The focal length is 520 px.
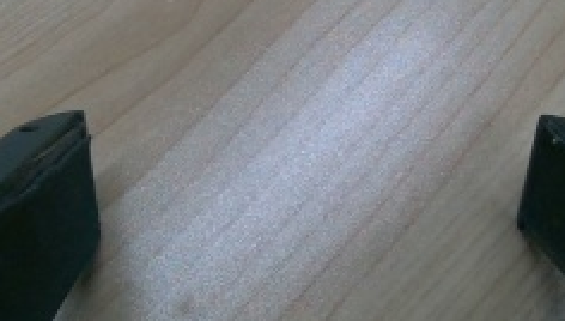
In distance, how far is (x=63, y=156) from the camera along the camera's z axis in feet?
0.259

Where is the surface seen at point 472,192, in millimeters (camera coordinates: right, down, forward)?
(39, 7, 107)

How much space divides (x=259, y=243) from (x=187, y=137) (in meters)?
0.027

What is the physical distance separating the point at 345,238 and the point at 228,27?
2.19 inches

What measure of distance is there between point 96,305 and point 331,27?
7.8 centimetres

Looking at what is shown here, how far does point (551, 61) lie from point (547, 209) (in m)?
0.048

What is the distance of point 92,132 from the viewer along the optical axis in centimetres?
10.9

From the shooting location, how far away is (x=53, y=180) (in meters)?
0.076

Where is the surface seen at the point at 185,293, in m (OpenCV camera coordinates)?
(-0.018, 0.025, 0.097)

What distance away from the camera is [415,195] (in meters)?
0.106

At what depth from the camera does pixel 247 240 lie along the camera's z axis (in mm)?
101

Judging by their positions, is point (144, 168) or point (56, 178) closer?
point (56, 178)

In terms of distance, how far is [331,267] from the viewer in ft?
0.328

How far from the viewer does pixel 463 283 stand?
10.0 cm

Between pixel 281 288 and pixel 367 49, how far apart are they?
5.8 centimetres

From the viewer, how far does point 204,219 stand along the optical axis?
10.3 centimetres

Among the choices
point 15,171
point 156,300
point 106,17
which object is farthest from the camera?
point 106,17

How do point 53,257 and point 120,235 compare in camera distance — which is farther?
point 120,235

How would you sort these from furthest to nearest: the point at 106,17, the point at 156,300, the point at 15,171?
the point at 106,17, the point at 156,300, the point at 15,171

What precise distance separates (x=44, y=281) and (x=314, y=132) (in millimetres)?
60

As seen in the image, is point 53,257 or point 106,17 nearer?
point 53,257

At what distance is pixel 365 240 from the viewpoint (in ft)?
0.335

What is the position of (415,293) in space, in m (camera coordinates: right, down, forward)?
(0.025, 0.025, 0.099)
